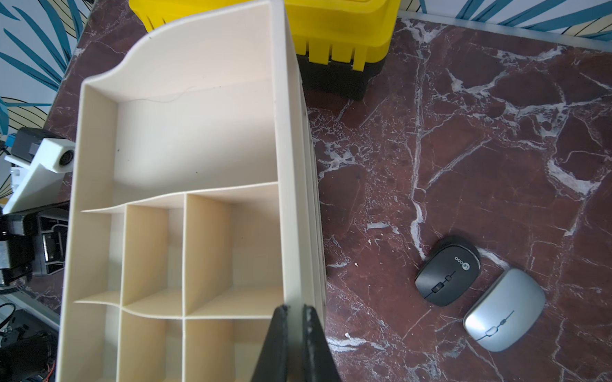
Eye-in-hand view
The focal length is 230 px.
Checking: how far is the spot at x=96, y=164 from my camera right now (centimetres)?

16 cm

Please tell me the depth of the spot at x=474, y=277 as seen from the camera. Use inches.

13 in

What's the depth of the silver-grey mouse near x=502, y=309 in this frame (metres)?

0.33 m

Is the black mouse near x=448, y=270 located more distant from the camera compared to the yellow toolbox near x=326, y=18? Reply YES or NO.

YES

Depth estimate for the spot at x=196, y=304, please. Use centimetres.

12 cm

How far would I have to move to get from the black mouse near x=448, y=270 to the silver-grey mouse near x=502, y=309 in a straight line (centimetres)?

8 cm

